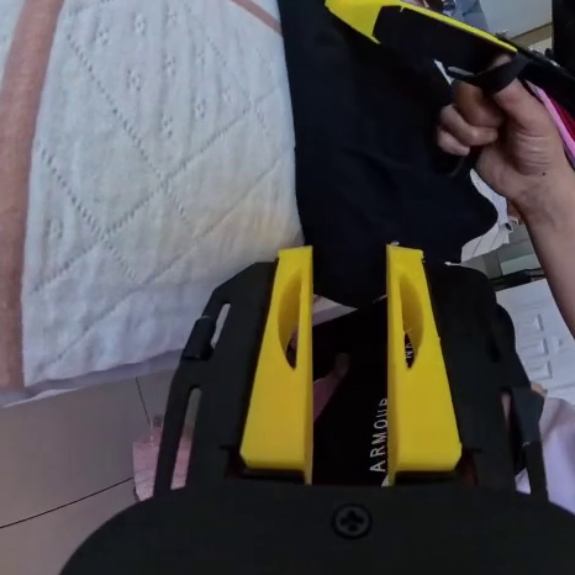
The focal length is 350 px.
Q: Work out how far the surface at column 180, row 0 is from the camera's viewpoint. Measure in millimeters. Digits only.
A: 109
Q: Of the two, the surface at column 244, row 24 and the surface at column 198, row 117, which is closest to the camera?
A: surface at column 198, row 117
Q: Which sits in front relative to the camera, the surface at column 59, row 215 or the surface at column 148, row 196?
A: surface at column 59, row 215
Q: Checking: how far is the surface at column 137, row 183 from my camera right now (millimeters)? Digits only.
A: 104
